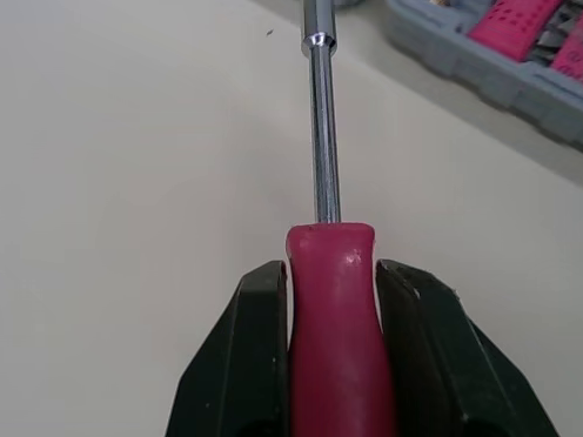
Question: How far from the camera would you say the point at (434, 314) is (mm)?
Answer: Roughly 72 mm.

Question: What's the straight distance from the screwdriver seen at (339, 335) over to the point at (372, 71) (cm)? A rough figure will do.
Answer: Estimated: 14 cm.

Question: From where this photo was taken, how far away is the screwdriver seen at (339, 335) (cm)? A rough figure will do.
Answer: Close to 8 cm.

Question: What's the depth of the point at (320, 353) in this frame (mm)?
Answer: Its depth is about 77 mm.

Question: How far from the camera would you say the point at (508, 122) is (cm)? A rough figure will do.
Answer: Maybe 17 cm.

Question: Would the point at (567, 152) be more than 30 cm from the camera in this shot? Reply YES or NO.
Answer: NO

